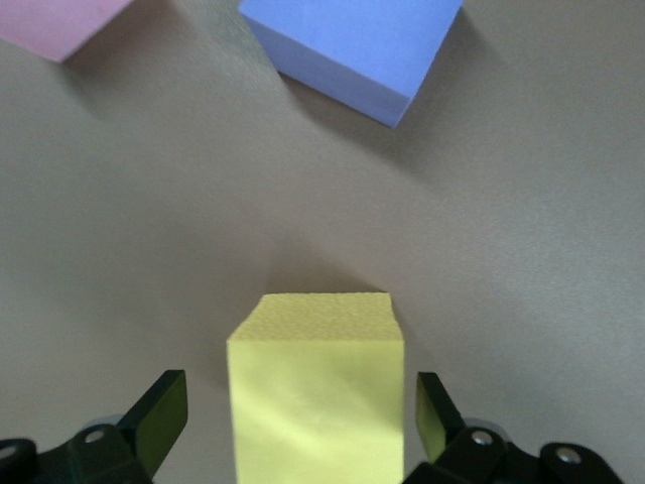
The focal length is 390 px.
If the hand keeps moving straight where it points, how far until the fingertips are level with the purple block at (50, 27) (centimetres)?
0.9 cm forward.
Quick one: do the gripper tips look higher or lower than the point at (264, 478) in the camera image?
The gripper tips are higher in the camera image.
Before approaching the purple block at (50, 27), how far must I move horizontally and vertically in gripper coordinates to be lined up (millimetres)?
It's 103 mm left and 152 mm up in the gripper's frame.
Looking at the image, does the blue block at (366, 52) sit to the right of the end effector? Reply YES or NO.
YES.
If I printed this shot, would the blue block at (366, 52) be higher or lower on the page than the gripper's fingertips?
The blue block at (366, 52) is higher in the shot.
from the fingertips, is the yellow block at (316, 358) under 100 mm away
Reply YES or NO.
YES.
